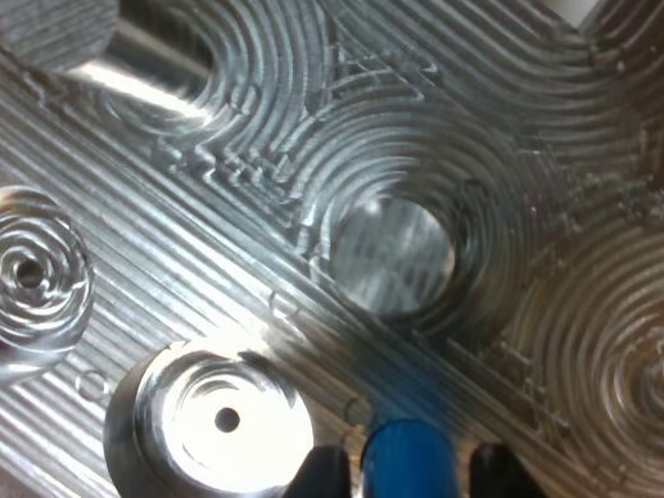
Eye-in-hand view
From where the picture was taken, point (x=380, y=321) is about 14.6 centimetres away.
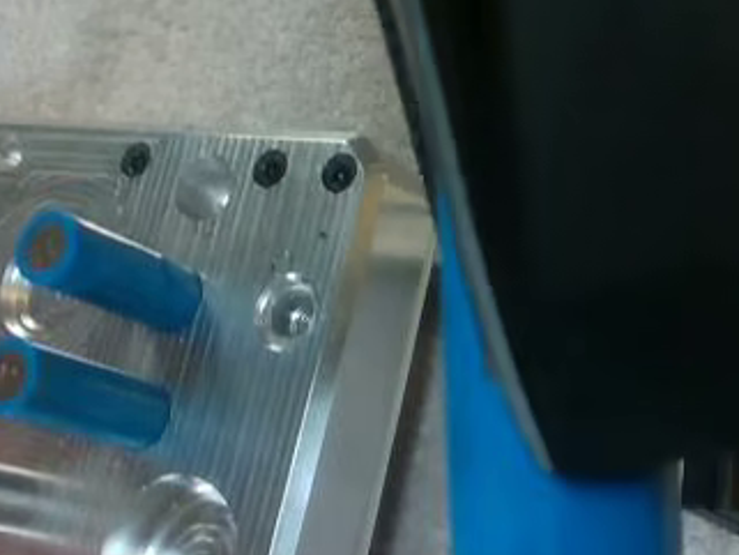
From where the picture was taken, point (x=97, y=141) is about 38.8 centimetres away.
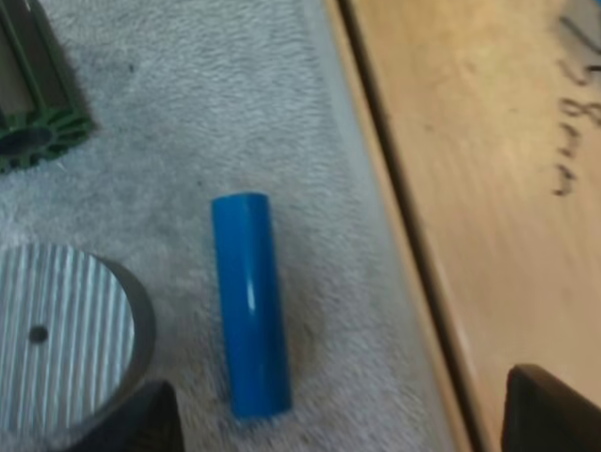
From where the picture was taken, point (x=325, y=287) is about 18.7 centimetres away.
